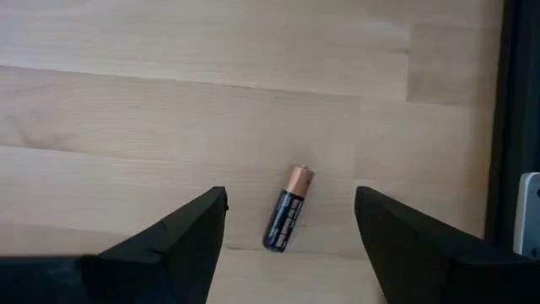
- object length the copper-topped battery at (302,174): 0.7 inches
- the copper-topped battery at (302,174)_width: 0.5 inches
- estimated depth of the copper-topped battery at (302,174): 6.3 inches
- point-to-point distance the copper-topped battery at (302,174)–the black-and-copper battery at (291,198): 0.6 inches
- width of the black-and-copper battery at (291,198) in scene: 0.5 inches
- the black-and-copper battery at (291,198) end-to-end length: 2.0 inches
